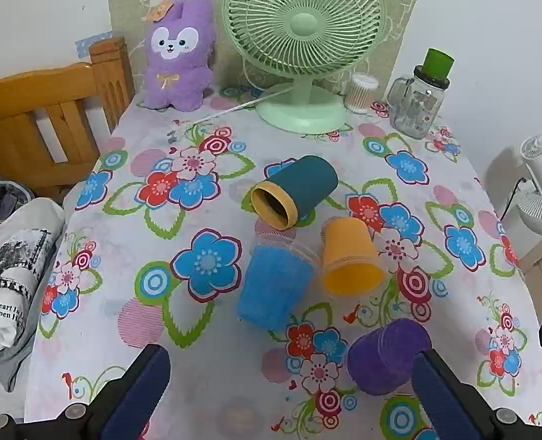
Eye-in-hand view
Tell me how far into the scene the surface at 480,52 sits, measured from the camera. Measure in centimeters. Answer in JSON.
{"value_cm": 51.8}
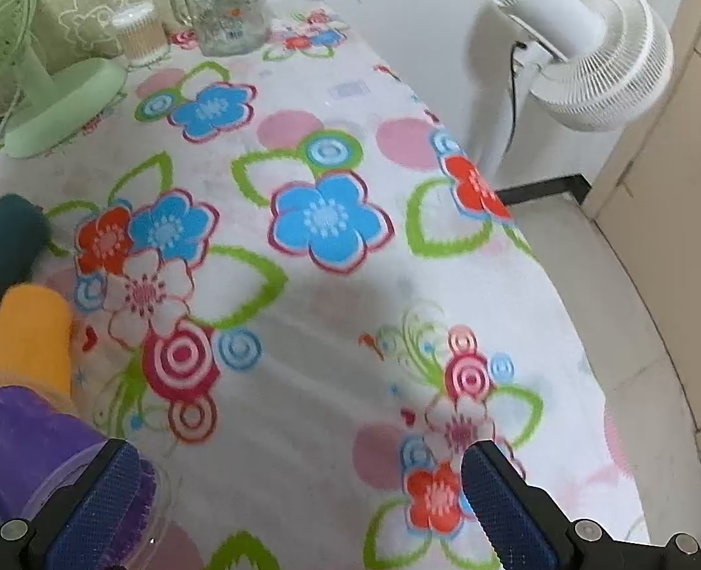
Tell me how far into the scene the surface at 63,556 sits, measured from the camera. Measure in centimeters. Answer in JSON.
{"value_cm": 5.2}
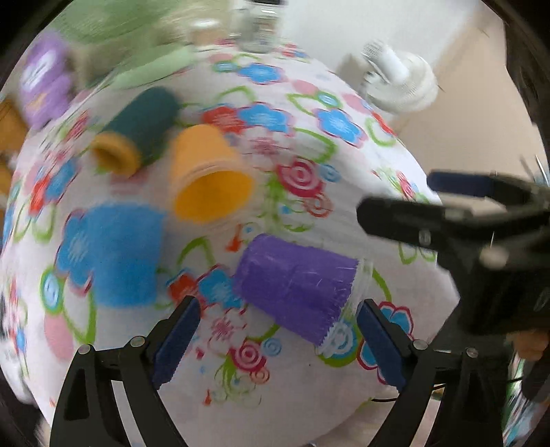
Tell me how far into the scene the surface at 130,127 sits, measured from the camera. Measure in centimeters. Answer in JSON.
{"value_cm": 14.8}
